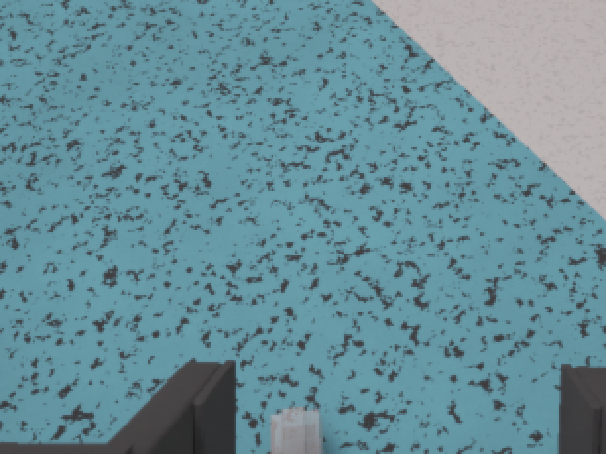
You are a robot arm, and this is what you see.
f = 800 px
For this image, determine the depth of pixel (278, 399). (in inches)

It's roughly 8.3 in from the lens.

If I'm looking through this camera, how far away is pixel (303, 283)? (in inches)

The camera is 9.2 in from pixel (303, 283).

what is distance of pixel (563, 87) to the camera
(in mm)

I'd say 271 mm.

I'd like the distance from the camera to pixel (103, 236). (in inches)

10.2 in or so.

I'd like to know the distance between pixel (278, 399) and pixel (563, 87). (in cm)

They're about 14.9 cm apart.

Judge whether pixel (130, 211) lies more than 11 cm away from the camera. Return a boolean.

True

